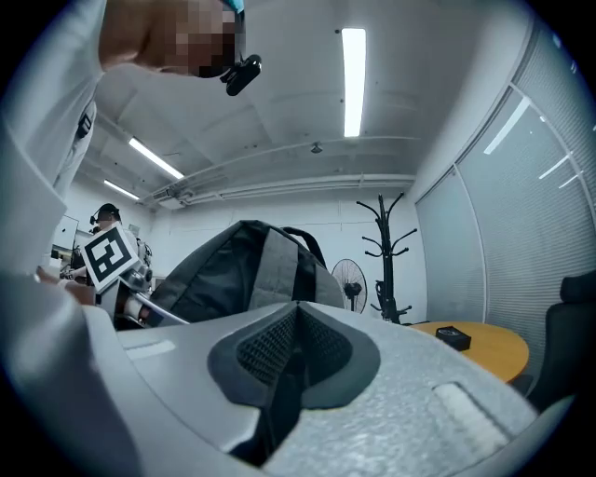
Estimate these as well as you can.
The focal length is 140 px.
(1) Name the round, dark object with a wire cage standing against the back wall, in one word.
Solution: Fan
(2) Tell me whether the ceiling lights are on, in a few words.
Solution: Yes, they are on.
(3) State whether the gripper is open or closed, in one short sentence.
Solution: The gripper is closed.
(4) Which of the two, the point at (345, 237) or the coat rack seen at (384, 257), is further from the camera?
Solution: The point at (345, 237)
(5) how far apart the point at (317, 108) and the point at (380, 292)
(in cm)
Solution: Approx. 278 cm
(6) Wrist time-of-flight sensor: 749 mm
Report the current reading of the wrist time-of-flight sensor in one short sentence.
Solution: The wrist time-of-flight sensor reads 749 mm.
